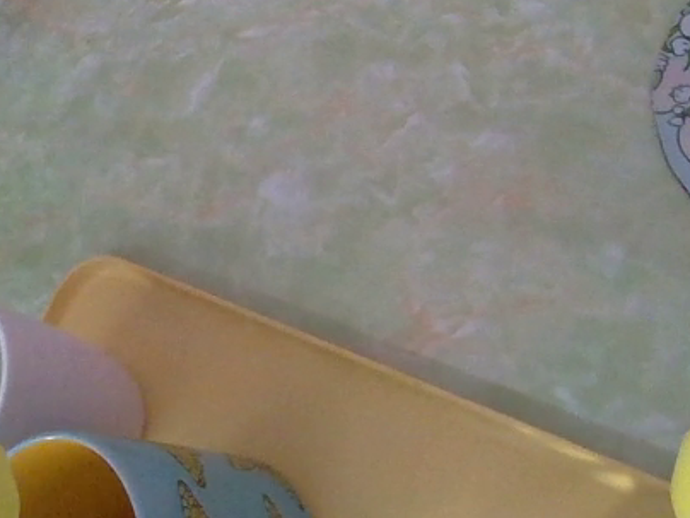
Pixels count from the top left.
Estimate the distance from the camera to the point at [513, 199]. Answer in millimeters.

I'd estimate 307 millimetres.

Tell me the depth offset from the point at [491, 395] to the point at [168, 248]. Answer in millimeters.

About 97 millimetres further away.

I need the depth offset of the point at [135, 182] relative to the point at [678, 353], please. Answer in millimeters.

Approximately 149 millimetres.

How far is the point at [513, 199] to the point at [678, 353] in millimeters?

Estimated: 94 millimetres.

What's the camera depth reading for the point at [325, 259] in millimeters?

Maybe 337 millimetres.

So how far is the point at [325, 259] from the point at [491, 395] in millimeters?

roughly 105 millimetres

